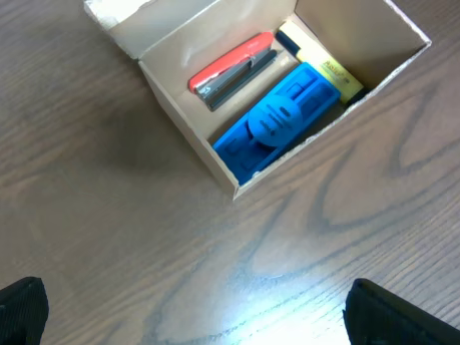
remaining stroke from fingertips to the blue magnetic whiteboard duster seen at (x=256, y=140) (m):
0.236
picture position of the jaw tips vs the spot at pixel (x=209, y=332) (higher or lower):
higher
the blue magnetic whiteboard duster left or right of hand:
right
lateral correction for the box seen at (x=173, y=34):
left
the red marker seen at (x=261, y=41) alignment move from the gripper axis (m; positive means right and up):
[+0.072, +0.053]
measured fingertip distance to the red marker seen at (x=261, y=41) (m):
0.318
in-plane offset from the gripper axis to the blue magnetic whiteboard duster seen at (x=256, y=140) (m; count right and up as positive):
[+0.062, -0.034]
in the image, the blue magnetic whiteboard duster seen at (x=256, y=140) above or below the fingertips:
above
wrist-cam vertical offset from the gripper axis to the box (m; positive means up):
+0.063
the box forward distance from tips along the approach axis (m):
0.225
